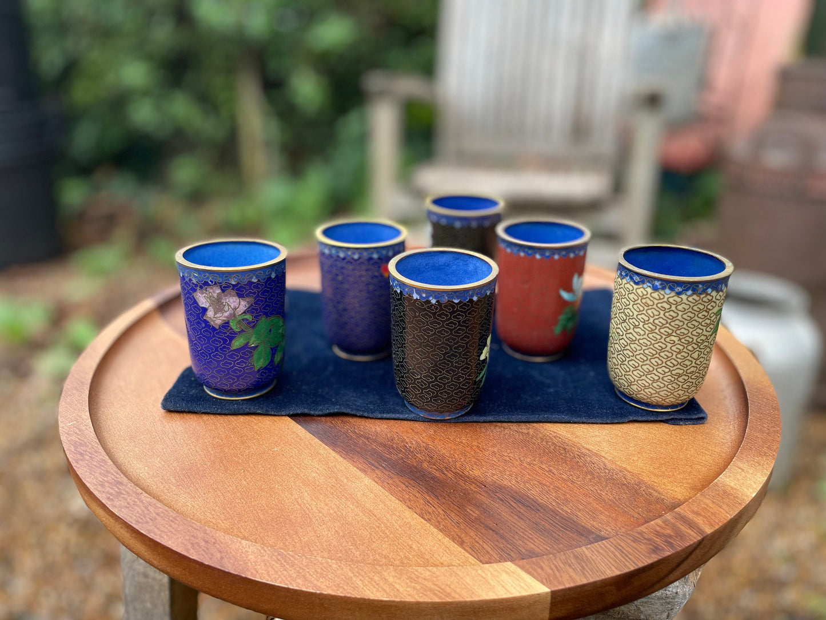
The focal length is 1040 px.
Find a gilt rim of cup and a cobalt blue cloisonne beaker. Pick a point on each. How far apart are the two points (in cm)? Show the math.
Gilt rim of cup: pixel (230, 269), depth ≈ 45.4 cm
Cobalt blue cloisonne beaker: pixel (235, 313), depth ≈ 46.3 cm
Difference across the image ≈ 2.0 cm
Depth difference = 46.3 - 45.4 = 0.9 cm
Distance = √(difference across the image² + depth difference²) = √(2.0² + 0.9²) = 2.2 cm
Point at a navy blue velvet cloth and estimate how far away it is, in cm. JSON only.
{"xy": [380, 393], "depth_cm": 49.8}
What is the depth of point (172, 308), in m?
0.60
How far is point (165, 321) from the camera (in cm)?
58.4
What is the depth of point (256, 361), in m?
0.48
